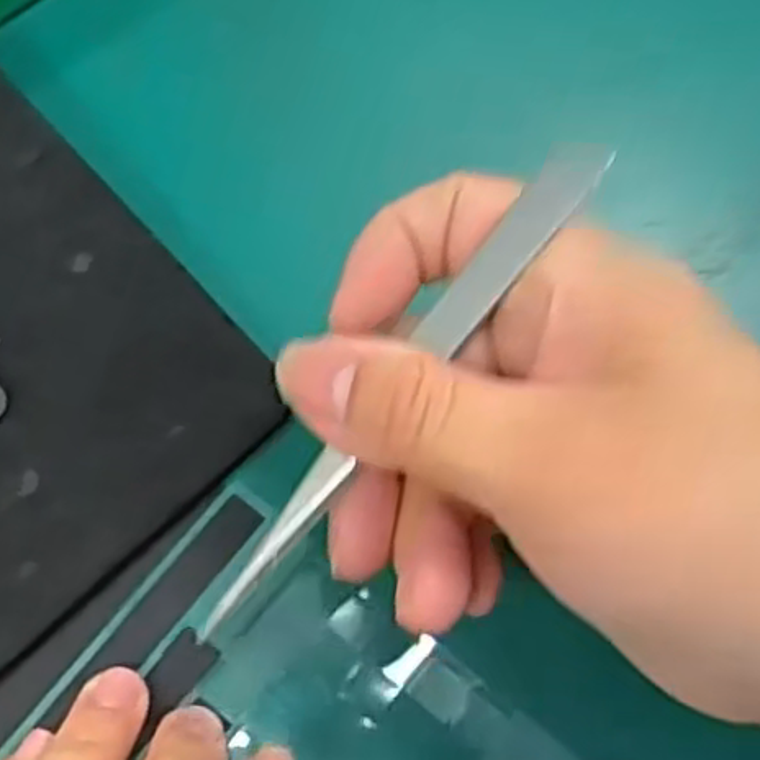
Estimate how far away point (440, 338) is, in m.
0.206
